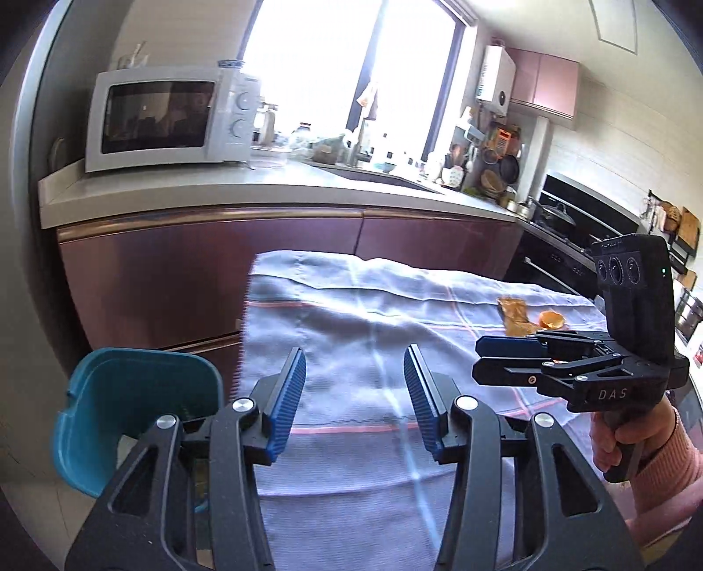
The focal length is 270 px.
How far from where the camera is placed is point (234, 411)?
7.2 cm

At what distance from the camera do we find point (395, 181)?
4.417 ft

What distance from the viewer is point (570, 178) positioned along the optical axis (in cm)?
153.0

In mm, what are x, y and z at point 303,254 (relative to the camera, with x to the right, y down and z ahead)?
(-77, -44, 402)

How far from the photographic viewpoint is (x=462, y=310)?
402 mm

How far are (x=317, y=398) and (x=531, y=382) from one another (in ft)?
0.524

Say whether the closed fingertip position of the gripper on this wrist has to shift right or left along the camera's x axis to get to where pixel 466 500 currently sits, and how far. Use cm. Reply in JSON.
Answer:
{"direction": "right", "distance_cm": 2.5}

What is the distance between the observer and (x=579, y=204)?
4.830 ft

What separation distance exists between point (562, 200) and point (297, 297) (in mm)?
2211

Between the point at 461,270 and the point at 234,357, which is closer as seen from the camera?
the point at 234,357

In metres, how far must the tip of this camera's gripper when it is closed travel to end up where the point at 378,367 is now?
0.134

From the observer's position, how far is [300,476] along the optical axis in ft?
0.469

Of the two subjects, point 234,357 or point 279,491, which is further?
point 234,357

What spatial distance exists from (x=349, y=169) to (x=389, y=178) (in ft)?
0.927

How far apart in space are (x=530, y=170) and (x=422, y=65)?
1.213m

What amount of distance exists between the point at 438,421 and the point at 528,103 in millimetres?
2430

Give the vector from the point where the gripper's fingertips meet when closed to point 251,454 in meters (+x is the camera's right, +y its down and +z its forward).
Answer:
(-0.029, 0.014, -0.068)

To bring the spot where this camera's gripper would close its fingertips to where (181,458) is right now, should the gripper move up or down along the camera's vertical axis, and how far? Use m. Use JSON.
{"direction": "down", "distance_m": 0.017}

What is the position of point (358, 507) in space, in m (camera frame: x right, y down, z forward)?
(0.002, 0.146, 0.132)

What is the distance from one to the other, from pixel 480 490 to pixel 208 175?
0.605 metres

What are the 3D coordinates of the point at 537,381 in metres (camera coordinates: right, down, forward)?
(0.106, 0.057, 0.124)

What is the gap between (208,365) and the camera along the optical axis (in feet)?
0.844

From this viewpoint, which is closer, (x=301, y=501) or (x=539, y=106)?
(x=301, y=501)

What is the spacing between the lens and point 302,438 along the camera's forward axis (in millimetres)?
169

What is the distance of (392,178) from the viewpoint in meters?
1.335

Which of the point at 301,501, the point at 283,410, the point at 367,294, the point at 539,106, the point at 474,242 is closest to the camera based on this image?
the point at 283,410

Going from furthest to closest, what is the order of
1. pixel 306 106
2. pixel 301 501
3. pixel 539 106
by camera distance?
pixel 539 106, pixel 306 106, pixel 301 501
